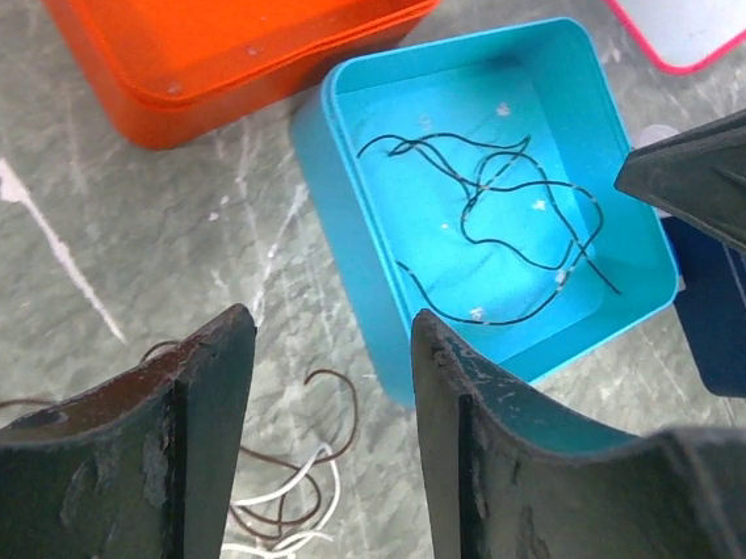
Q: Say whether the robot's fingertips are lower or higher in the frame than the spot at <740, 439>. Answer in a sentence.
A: The robot's fingertips are higher in the frame.
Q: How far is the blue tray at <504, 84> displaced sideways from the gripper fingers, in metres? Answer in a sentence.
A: To be in line with the blue tray at <504, 84>, the fingertips should slide 0.104 m to the right.
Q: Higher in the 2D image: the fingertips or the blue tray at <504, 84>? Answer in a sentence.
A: In the 2D image, the blue tray at <504, 84> appears higher than the fingertips.
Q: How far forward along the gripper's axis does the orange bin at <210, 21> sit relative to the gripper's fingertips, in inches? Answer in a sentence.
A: Along the gripper's pointing direction, the orange bin at <210, 21> lies ahead of the fingertips by 8.1 in.
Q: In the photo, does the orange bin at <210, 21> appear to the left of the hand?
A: yes
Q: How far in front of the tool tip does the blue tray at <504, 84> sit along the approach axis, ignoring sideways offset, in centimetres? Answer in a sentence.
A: The forward distance from the fingertips along the approach axis to the blue tray at <504, 84> is 24.6 cm.
